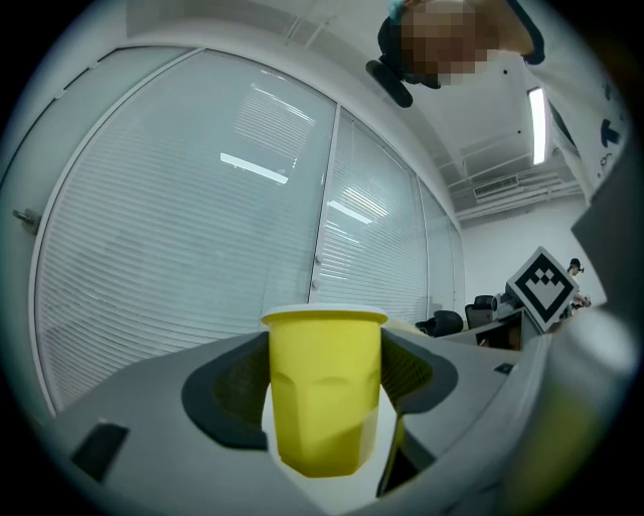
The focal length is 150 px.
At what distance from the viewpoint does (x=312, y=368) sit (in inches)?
2.68

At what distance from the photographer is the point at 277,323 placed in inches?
3.37

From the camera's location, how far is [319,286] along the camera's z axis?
54.0 cm

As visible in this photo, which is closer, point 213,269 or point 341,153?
point 213,269

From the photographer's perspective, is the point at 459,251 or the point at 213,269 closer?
the point at 213,269

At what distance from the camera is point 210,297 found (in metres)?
0.360

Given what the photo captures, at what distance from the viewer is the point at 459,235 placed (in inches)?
84.56

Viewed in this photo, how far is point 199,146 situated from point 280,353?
63.5cm

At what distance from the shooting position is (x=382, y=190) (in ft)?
2.856

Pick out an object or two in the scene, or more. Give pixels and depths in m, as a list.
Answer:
- yellow cup (324, 394): 0.062 m

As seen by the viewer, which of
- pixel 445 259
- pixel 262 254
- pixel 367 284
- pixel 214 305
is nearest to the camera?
pixel 214 305

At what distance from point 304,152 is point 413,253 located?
915mm

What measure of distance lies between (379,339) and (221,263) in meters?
0.440

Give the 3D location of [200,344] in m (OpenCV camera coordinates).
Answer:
(-0.334, 0.250, 0.321)

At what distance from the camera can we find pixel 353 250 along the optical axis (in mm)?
658

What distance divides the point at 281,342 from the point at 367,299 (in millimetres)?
652

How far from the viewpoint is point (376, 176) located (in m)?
0.864

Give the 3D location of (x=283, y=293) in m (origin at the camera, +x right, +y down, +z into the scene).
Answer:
(-0.121, 0.128, 0.477)
